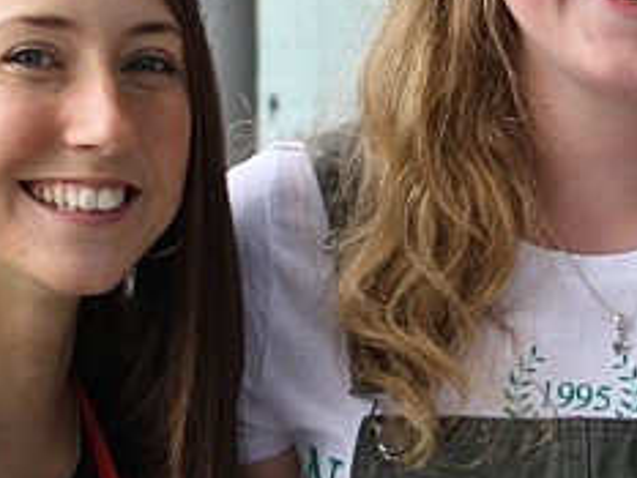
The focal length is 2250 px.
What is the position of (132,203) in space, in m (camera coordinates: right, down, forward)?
(-0.17, -0.03, 2.13)

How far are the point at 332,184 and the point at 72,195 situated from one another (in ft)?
1.40

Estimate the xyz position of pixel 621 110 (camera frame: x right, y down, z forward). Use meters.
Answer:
(0.32, -0.14, 2.37)

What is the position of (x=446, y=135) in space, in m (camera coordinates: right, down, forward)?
(0.14, -0.11, 2.42)

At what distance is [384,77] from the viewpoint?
99.0 inches

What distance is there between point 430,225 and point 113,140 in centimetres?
41

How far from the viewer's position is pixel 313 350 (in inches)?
92.0

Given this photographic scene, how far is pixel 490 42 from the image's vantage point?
246 centimetres

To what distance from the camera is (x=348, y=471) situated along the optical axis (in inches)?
89.3

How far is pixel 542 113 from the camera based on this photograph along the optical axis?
7.97ft

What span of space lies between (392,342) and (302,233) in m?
0.20

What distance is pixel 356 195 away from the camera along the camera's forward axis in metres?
2.42

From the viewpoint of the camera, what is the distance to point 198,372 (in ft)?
7.34

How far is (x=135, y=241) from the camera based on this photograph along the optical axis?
2.13 metres

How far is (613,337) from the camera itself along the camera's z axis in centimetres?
228

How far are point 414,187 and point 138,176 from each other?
366 mm

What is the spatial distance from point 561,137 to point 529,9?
182mm
